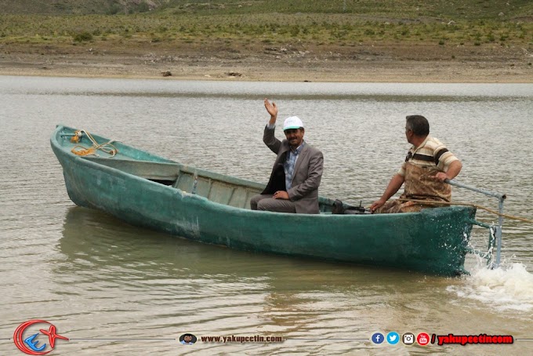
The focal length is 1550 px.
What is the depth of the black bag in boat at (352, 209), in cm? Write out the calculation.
Edge pixels: (331, 211), (370, 211)
Physical span ≈ 39.4 cm
Span in pixels = 370 − 331 = 39 px
Depth = focal length × physical span / span in pixels = 1550 × 39.4 / 39 = 1565.9 cm
